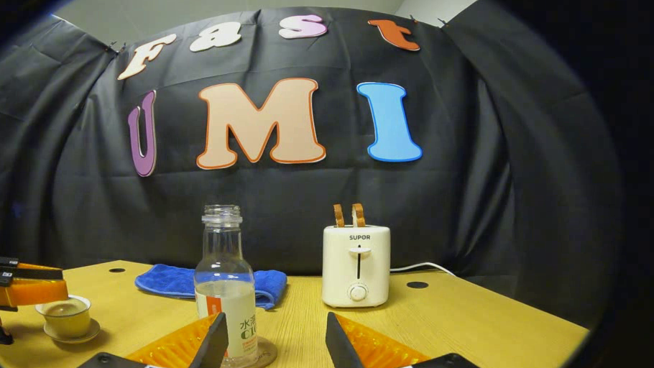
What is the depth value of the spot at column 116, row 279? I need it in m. 0.359 meters.
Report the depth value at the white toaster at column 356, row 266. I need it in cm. 36.1 centimeters.
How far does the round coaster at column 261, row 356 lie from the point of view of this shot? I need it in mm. 181 millimeters.
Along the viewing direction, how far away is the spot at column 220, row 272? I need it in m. 0.170 meters.
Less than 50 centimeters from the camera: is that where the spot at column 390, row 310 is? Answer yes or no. Yes.
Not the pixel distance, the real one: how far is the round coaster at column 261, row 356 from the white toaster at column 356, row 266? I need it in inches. 8.9 inches.
